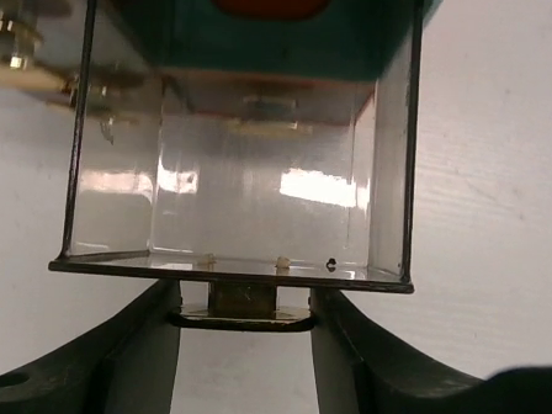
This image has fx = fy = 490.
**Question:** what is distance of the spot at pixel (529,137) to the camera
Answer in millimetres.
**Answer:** about 253 millimetres

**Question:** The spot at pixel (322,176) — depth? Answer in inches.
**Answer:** about 10.0 inches

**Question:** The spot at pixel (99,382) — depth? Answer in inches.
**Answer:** about 2.9 inches

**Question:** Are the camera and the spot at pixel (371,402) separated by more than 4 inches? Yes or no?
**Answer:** no

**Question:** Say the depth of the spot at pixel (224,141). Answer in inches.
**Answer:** about 10.1 inches

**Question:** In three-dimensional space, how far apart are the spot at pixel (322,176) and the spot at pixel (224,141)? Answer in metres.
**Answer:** about 0.054 metres

